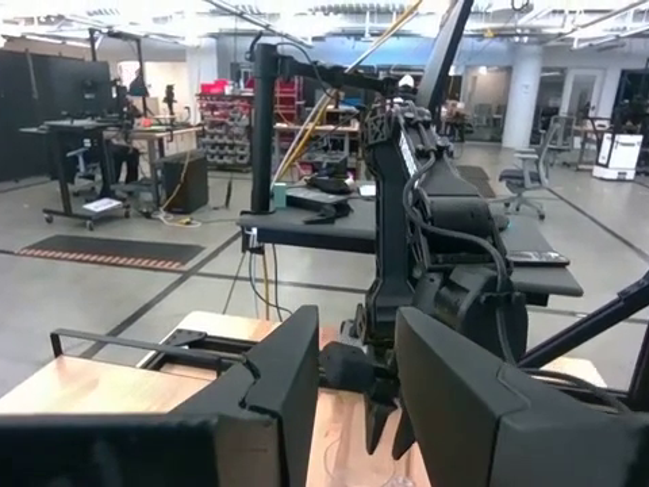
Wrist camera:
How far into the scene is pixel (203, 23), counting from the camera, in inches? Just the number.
192.6

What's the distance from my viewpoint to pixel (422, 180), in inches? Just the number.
17.3

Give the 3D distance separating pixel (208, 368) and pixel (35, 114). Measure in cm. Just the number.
533.2

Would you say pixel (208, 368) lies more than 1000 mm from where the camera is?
Nope

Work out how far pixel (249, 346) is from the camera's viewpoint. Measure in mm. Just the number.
759

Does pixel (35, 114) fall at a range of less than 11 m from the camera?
Yep

